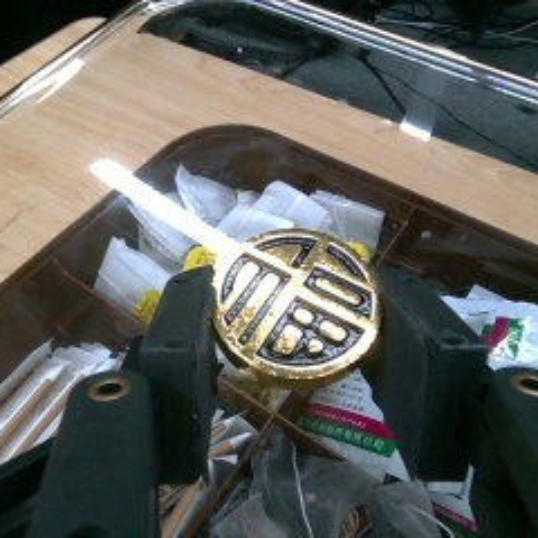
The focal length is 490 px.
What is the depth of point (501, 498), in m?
0.068
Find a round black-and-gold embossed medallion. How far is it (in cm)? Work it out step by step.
Pixel: (297, 319)
Opposite edges: (218, 308), (379, 308)
Apparent span = 379 − 218 = 161 px
Actual span ≈ 3.0 cm
Distance = focal length × actual span / apparent span = 490 × 3.0 / 161 = 9.1 cm
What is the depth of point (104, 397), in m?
0.067
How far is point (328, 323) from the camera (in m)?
0.090
